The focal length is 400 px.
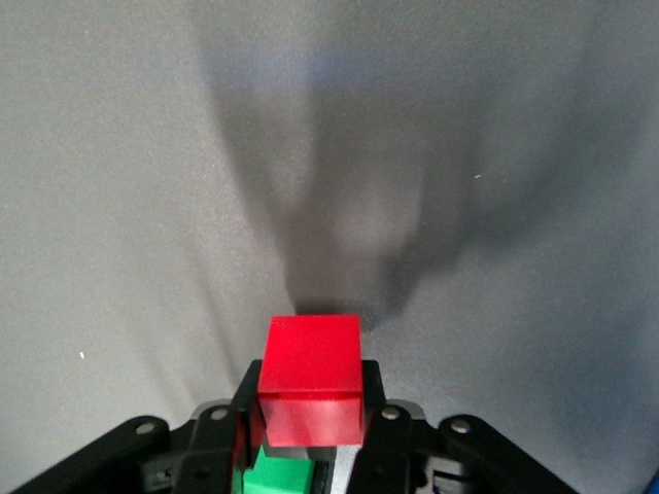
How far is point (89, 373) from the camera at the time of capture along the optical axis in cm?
21.6

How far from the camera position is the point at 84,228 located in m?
0.162

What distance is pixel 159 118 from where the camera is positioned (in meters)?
0.134

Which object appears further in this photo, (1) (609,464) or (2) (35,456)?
(2) (35,456)

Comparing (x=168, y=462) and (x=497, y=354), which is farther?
(x=497, y=354)

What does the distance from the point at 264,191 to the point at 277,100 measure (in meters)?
0.034

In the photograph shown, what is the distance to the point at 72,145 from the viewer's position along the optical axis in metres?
0.142

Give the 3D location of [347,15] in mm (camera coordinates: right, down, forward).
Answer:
(4, -67, 113)

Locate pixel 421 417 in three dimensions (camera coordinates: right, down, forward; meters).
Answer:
(0.028, 0.053, 0.125)

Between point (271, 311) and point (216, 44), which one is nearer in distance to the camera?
point (216, 44)

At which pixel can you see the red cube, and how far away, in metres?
[310,379], 0.131 metres

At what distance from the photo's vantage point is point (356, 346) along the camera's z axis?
14.3 cm

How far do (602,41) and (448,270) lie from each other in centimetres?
8.8

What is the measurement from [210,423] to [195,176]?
84 mm

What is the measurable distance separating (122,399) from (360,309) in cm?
15.5

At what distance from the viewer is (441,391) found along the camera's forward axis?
20.2cm

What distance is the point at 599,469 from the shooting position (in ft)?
0.753

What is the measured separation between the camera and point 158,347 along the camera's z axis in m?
0.199
